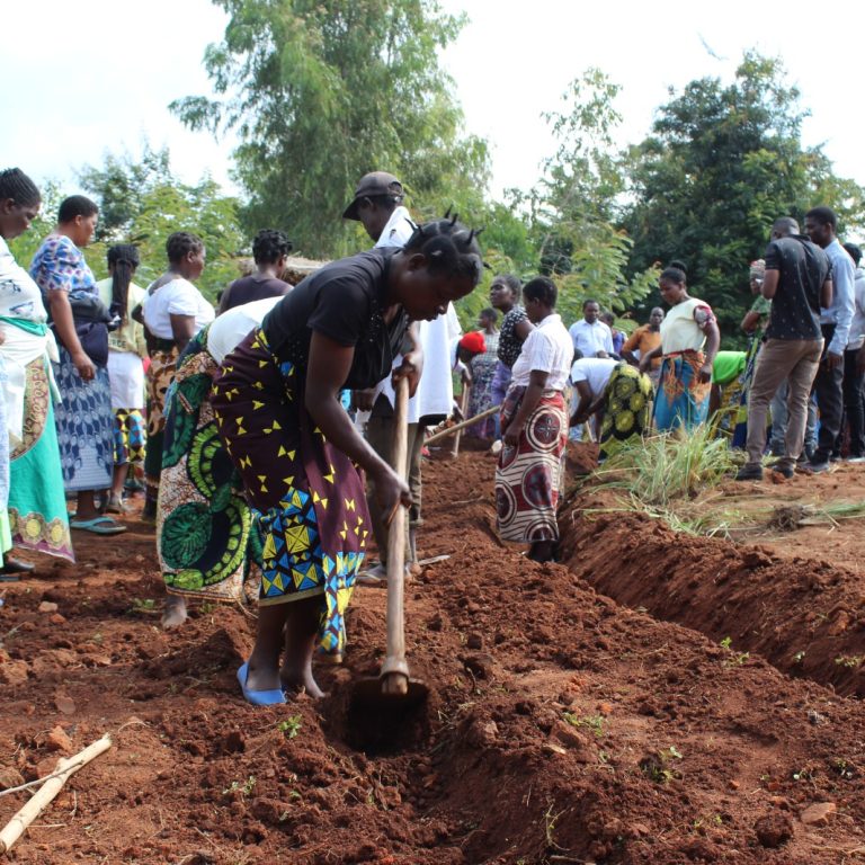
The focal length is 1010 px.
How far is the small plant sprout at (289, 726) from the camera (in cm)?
306.1
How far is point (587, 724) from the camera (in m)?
3.092
